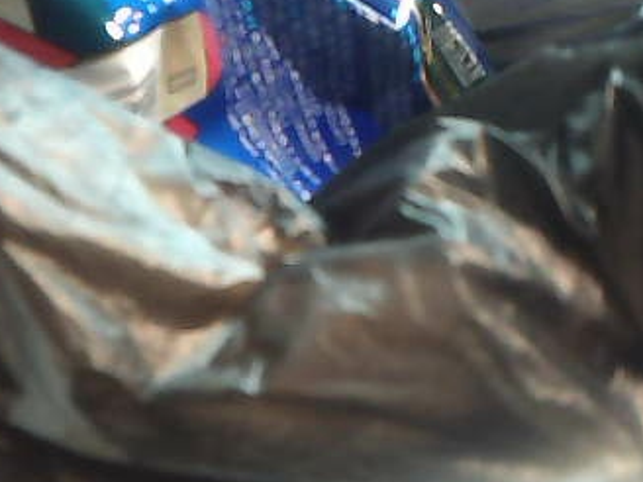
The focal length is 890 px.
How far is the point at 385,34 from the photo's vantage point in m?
0.171

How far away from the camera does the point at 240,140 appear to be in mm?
161

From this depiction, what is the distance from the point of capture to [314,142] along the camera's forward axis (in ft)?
0.553

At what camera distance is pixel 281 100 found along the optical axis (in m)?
0.167

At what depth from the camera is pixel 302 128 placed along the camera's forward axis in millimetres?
168

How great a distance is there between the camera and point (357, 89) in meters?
0.173

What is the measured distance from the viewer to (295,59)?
167 millimetres

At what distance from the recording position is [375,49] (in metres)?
0.172
